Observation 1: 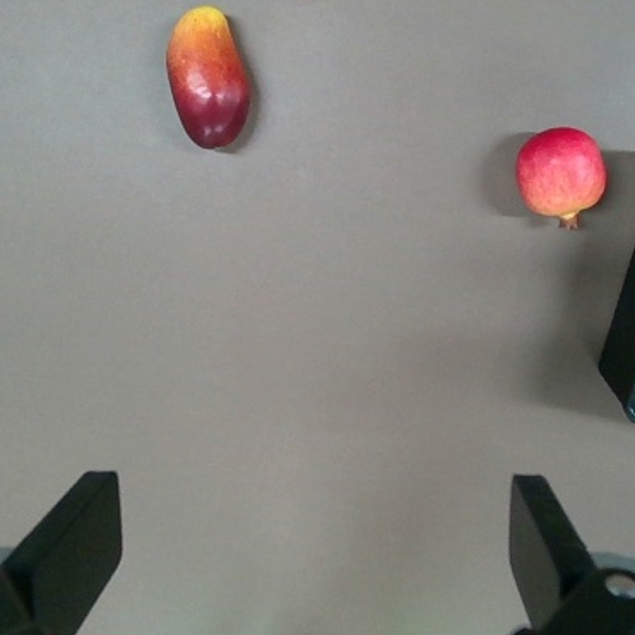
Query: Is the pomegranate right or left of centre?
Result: right
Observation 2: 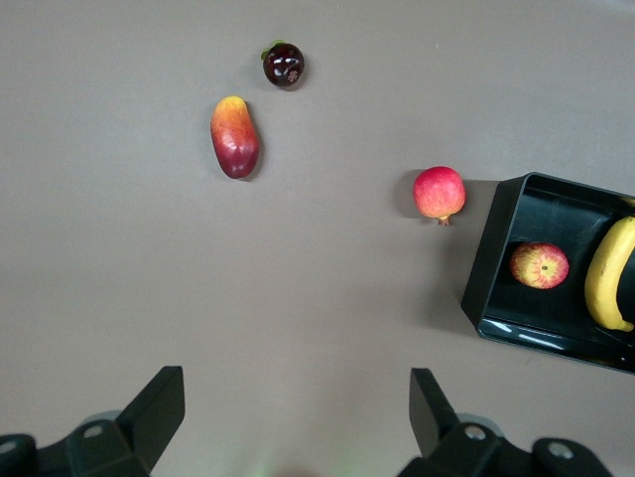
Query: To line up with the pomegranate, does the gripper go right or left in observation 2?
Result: right
